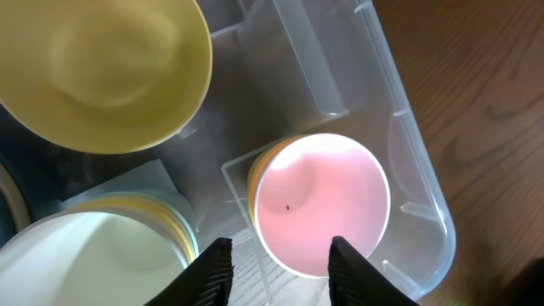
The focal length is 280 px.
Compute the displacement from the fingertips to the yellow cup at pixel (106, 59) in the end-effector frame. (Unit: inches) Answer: left 4.9 inches, up 1.8 inches, forward 5.7 inches
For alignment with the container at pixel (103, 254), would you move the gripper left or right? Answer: left
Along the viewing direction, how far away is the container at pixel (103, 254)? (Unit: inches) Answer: 6.8 inches
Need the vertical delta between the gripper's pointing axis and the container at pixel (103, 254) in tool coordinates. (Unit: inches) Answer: down 2.4 inches
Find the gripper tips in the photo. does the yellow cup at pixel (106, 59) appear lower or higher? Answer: higher
